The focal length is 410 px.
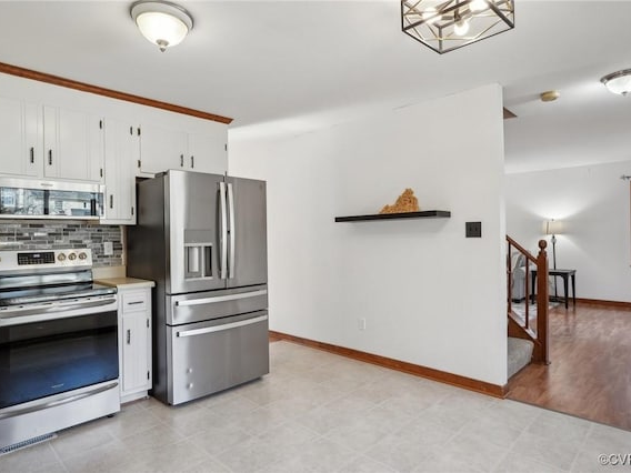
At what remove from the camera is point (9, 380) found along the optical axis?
2.43 m

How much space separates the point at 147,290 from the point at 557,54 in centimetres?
331

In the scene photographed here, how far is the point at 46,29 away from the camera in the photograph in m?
2.24

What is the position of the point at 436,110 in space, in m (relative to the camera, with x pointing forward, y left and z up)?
(3.51, -1.04, 1.09)

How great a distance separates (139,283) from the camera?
3038 millimetres

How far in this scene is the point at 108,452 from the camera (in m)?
2.39

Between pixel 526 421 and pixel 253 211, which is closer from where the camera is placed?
pixel 526 421

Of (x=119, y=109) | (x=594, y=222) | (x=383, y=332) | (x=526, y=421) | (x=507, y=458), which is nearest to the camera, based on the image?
(x=507, y=458)

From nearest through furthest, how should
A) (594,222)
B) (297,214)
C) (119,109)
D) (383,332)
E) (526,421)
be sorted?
(526,421) → (119,109) → (383,332) → (297,214) → (594,222)

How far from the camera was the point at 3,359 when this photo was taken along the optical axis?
2.42 m

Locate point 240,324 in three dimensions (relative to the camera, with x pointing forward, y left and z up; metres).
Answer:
(3.36, 0.62, -0.73)

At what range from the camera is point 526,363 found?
3.83 metres

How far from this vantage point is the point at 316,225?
4571 millimetres

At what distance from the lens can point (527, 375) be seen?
359 cm

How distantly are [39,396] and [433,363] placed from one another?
2947 millimetres

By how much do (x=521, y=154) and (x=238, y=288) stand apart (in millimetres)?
4976

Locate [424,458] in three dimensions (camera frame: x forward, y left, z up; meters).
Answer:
(2.32, -0.62, -1.27)

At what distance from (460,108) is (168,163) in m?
2.53

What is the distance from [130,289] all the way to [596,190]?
7.48 metres

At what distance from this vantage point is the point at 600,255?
7.00 metres

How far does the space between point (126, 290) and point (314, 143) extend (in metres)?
2.54

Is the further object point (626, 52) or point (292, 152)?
point (292, 152)

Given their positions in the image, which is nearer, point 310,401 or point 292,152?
point 310,401
